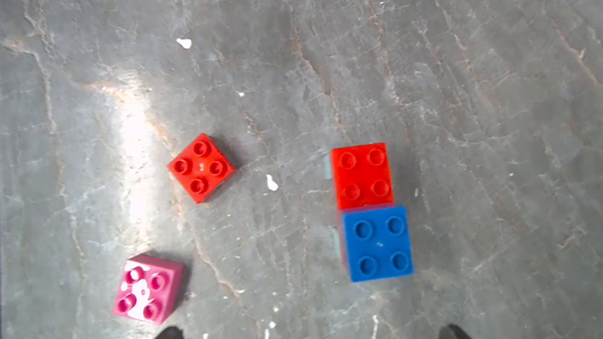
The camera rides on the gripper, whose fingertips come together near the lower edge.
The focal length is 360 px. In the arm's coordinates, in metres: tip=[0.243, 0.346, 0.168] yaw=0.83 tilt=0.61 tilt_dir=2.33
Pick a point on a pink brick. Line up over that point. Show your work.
Pink brick: pixel (149, 286)
Where the gripper would land: (304, 245)
Gap right in the picture ≈ -0.097 m
Gap up in the picture ≈ -0.020 m
Picture right, in the arm's axes = (cos(yaw), sin(yaw)) = (cos(0.83), sin(0.83)) = (0.675, 0.738)
Picture up, in the arm's axes = (-sin(yaw), cos(yaw)) = (-0.738, 0.675)
Move = gap right · picture right + gap up · picture up = -0.097 · (0.675, 0.738) + (-0.020) · (-0.738, 0.675) = (-0.051, -0.085) m
Goal = tip + move = (0.243, 0.346) + (-0.051, -0.085) = (0.192, 0.261) m
Length of the move = √((-0.051)² + (-0.085)²) = 0.099 m
Already lined up (within 0.02 m)? 0.099 ≥ 0.02, so no
